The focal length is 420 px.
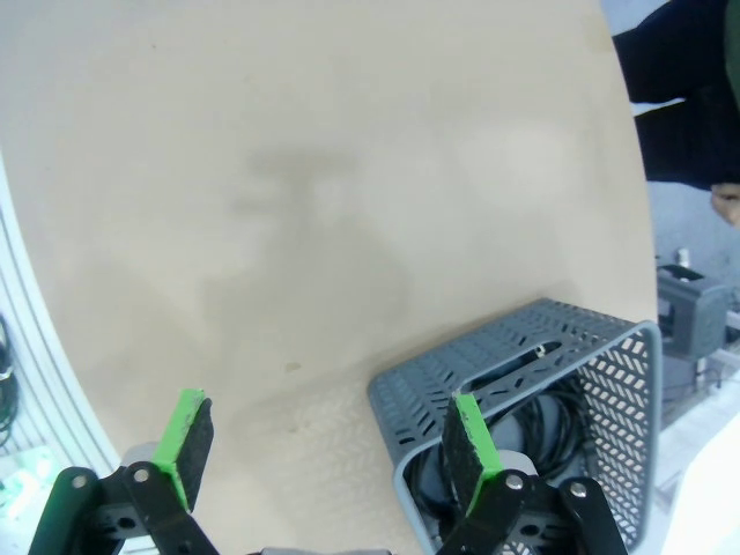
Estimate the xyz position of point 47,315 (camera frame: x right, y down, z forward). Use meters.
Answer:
(-0.275, 0.025, 0.280)

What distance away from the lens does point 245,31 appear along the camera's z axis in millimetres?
278

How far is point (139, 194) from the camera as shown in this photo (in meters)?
0.283

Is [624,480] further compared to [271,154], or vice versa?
[624,480]

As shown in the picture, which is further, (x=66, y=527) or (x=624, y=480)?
(x=624, y=480)

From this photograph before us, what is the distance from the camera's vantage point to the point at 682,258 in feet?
4.855

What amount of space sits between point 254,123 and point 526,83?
9.25 inches

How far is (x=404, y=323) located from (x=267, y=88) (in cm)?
21.7

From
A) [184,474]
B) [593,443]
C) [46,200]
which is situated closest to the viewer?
[184,474]

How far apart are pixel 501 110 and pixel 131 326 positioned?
1.163 ft

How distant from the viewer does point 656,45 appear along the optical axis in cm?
54.5

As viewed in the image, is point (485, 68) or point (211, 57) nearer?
point (211, 57)

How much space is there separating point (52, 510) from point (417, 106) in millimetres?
334

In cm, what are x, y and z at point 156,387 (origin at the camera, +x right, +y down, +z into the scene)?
(-17.7, 8.4, 30.8)

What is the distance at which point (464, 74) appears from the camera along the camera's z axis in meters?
0.315

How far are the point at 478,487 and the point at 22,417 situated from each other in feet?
1.395

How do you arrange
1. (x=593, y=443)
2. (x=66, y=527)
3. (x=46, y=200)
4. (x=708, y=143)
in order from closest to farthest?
1. (x=66, y=527)
2. (x=46, y=200)
3. (x=593, y=443)
4. (x=708, y=143)

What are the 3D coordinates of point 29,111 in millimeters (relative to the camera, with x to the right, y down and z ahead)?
(-294, -149, 250)

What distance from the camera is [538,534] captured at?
0.092 m

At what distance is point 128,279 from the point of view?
0.291m

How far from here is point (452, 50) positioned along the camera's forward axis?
0.311 metres

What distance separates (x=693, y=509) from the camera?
59.8cm

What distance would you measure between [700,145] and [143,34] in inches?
31.11
